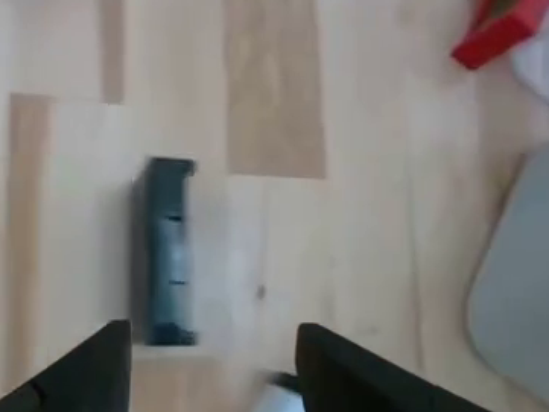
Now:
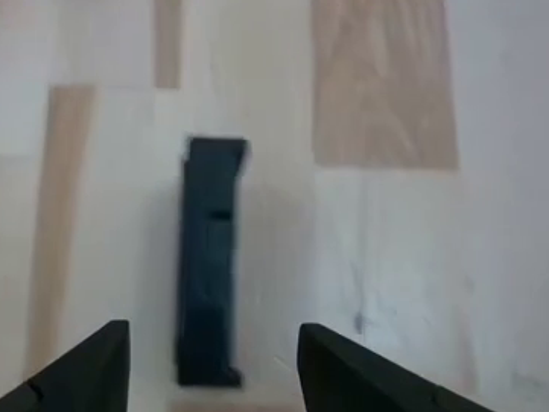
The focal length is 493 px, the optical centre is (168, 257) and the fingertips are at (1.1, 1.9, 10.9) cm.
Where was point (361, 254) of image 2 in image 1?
[262, 242]
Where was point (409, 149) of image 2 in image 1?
[294, 162]
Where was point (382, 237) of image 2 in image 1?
[276, 229]
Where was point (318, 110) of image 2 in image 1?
[231, 127]
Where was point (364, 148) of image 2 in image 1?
[263, 160]
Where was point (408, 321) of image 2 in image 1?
[292, 291]
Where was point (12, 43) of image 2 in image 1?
out of view
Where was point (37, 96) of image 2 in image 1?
out of view
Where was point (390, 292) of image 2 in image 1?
[280, 270]
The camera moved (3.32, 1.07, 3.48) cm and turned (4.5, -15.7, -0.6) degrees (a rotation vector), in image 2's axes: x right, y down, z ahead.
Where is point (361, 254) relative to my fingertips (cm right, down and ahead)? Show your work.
Same point in image 1: (262, 242)
Lens distortion: small
Without the rotation = (262, 242) rotated by (-4.5, 15.7, 0.6) degrees = (414, 283)
Parallax in x = 414 - 361 = 53 px
Pixels from centre = 414 - 168 = 246 px
Depth = (focal length · move right - pixels from centre · move ahead) / parallax = (493 · 3.32 - 246 · 3.48) / 53 = (1636.76 - 856.08) / 53 = 780.68 / 53 = 14.7 cm
Right of the camera = (x - centre x) · depth / focal length = (361 - 168) · 14.7 / 493 = 5.8 cm
Down from the camera = (y - centre y) · depth / focal length = (254 - 257) · 14.7 / 493 = -0.1 cm
From the fingertips = (right, down, depth) - fingertips = (5.8, -0.1, 14.7) - (1.1, 1.9, 10.9) = (4.7, -2.0, 3.8) cm
Would closing now pinch that exact spot? no
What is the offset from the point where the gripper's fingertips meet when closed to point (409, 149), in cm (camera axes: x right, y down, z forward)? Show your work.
Same point in image 1: (294, 162)
Lens distortion: small
Without the rotation = (294, 162) rotated by (-4.5, 15.7, 0.6) degrees = (451, 195)
Parallax in y = 195 - 149 = 46 px
Pixels from centre = 195 - 257 = -62 px
Depth = (focal length · move down - pixels from centre · move ahead) / parallax = (493 · 1.07 - (-62) · 3.48) / 46 = (527.51 - (-215.76)) / 46 = 743.27 / 46 = 16.2 cm
Right of the camera = (x - centre x) · depth / focal length = (409 - 168) · 16.2 / 493 = 7.9 cm
Down from the camera = (y - centre y) · depth / focal length = (149 - 257) · 16.2 / 493 = -3.5 cm
From the fingertips = (right, down, depth) - fingertips = (7.9, -3.5, 16.2) - (1.1, 1.9, 10.9) = (6.8, -5.4, 5.3) cm
Would closing now pinch that exact spot? no
